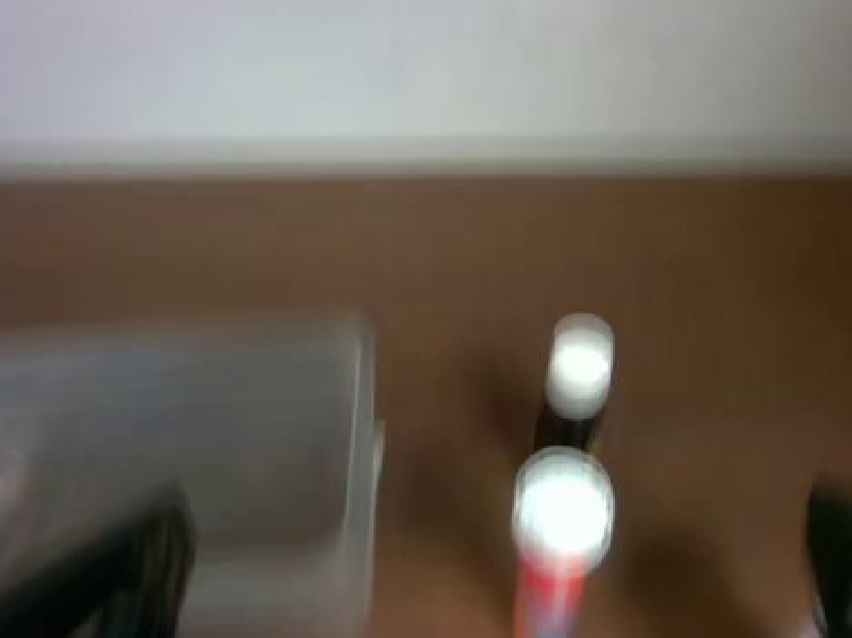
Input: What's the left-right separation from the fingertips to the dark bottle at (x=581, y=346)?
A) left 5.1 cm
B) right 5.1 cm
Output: B
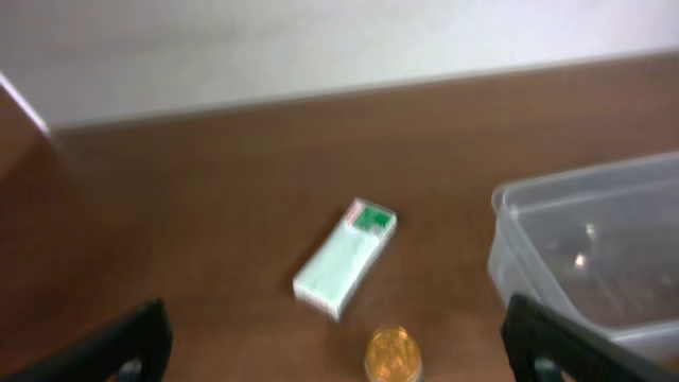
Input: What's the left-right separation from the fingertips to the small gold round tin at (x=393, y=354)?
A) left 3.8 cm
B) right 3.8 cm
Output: B
